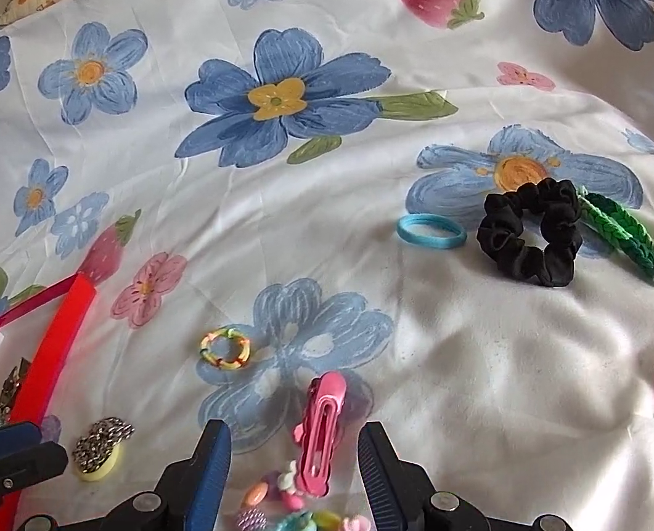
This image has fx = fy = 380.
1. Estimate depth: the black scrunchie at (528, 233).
Approximately 198 mm.
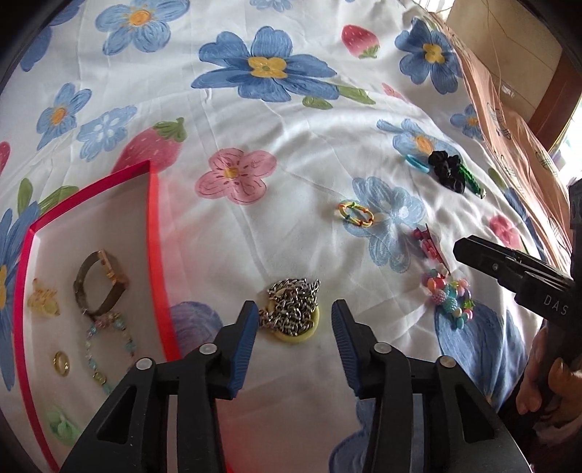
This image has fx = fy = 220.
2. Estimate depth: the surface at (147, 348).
Approximately 121 mm.
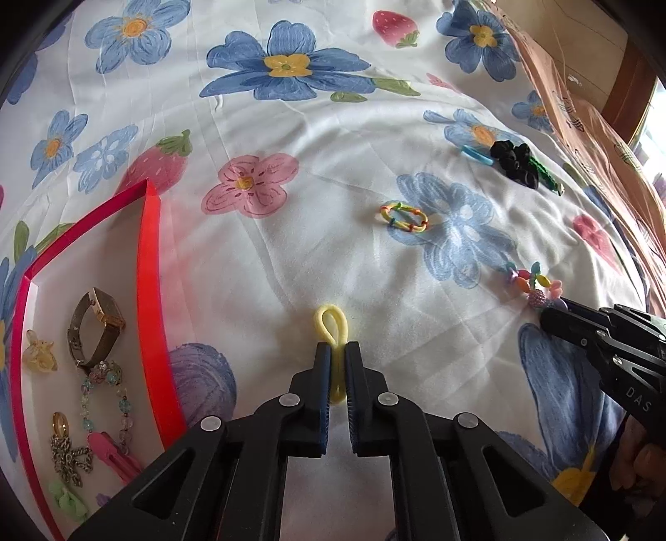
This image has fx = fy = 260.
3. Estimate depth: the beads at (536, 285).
Approximately 145 mm.
